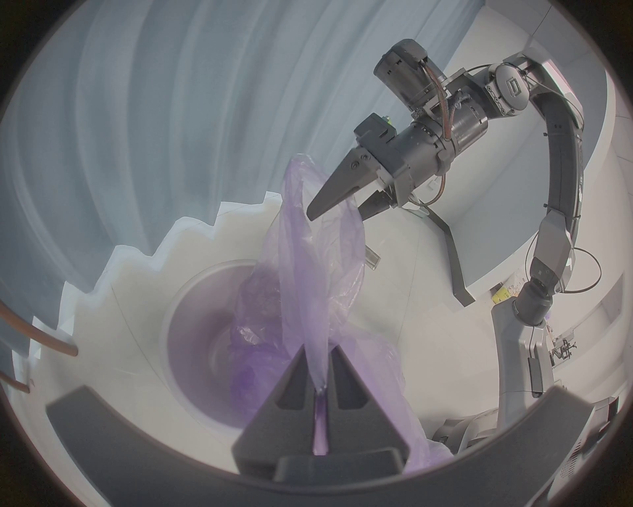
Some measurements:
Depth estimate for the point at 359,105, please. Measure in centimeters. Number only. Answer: 63.2
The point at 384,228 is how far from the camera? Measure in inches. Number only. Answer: 40.5
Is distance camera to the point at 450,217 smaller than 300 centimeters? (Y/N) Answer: Y
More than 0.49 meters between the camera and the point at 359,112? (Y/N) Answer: Y
